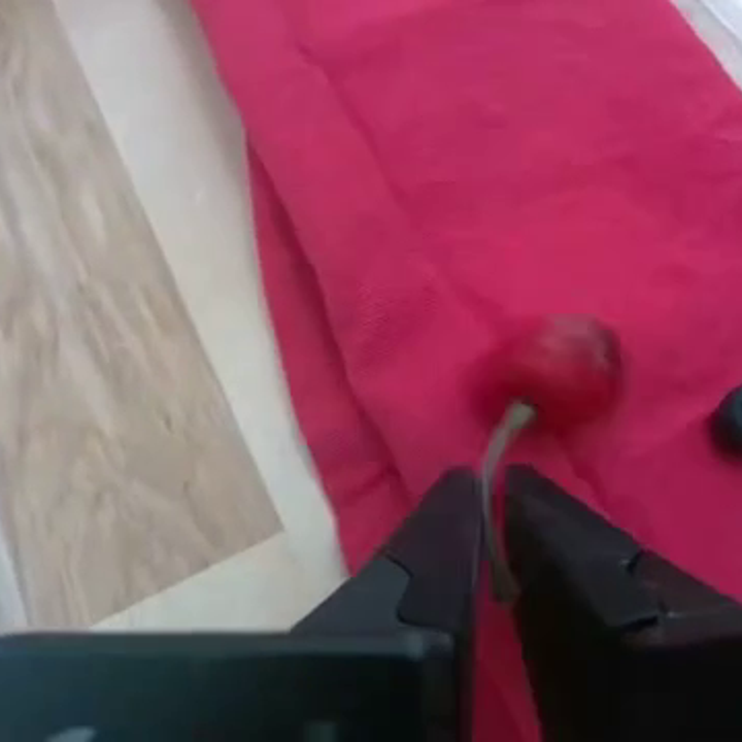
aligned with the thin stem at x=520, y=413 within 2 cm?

Yes

